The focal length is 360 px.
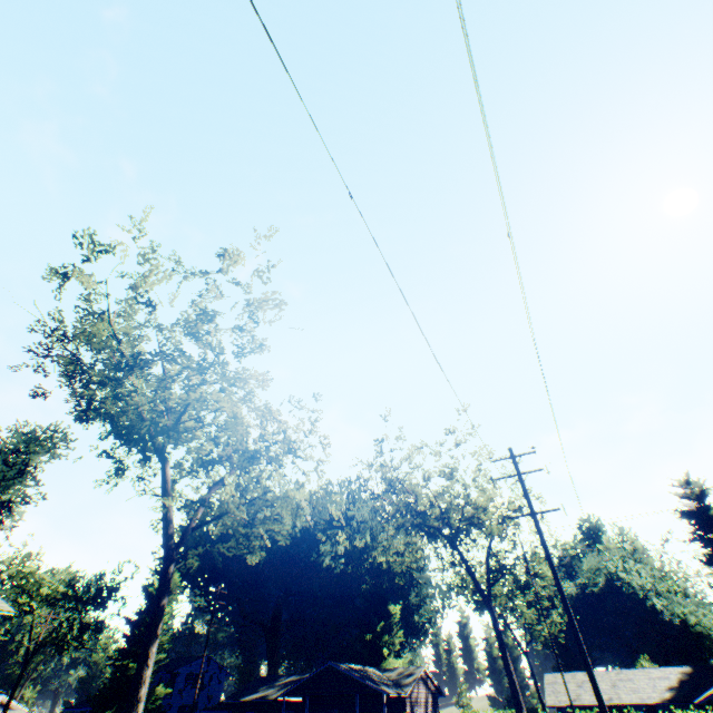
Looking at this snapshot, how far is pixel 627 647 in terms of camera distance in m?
54.5

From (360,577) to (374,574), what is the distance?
3839mm

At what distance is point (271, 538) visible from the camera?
193 ft

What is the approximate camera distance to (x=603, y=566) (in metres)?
55.7

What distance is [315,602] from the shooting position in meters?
55.7

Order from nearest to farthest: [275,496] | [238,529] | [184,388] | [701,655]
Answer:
[184,388] < [238,529] < [275,496] < [701,655]

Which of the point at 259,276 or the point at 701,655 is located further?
the point at 701,655

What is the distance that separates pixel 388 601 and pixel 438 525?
30.6 meters

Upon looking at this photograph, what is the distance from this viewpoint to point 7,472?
35719 mm

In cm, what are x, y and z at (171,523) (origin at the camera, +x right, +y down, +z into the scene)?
(-841, 755, 1616)

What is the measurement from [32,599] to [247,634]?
33859 mm

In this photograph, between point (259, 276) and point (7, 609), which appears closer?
point (259, 276)

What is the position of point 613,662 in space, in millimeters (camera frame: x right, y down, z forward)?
(48531, 57795, 67375)

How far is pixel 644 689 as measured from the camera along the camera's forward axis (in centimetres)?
2959

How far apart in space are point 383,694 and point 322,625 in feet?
103

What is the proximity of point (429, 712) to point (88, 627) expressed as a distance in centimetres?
4559

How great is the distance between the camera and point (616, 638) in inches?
2035

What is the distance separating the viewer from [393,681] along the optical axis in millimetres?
35312

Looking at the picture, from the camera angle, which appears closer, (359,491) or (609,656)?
(359,491)

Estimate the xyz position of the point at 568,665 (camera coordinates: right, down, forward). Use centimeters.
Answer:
(3470, 5054, 5828)

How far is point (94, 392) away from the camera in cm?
1548

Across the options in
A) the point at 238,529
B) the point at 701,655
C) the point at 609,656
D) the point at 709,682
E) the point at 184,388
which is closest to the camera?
the point at 184,388

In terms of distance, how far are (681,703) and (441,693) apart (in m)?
23.2
